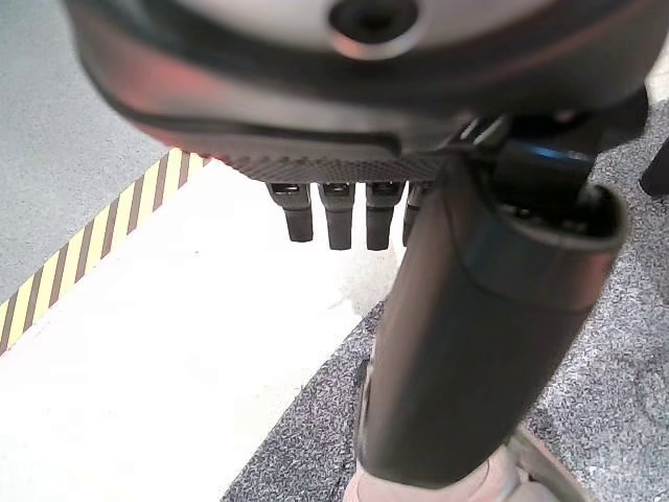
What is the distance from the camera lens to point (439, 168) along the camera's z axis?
72 mm

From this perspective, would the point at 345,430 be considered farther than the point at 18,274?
No

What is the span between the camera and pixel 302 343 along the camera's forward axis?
510mm

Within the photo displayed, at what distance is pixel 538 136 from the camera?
54mm

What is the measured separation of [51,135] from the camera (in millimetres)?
722

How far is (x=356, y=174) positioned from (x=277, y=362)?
47.8 cm

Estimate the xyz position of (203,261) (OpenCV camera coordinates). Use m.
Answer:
(-0.272, -0.005, 0.570)

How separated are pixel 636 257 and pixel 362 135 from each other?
0.583 m

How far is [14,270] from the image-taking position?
0.657 metres

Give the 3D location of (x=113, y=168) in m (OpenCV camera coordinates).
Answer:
(-0.526, -0.209, 0.685)

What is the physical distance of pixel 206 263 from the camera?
0.568 meters

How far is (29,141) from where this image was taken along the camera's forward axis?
72.5 cm

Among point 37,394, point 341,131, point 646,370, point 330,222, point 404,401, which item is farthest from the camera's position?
point 37,394

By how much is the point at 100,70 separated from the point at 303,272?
1.576 ft

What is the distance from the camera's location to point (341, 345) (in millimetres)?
500

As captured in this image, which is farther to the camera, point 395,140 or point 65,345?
point 65,345

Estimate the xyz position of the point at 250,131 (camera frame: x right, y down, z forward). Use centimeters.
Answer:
(-2.0, -2.6, 6.1)

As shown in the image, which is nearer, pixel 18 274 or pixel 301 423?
pixel 301 423

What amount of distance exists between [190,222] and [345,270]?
0.316 m

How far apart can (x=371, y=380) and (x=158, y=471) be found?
0.559 m

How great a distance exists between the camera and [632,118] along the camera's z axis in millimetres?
57

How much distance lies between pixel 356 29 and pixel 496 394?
0.079 m

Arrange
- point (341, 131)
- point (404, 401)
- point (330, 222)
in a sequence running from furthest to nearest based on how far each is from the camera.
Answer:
point (330, 222) > point (404, 401) > point (341, 131)
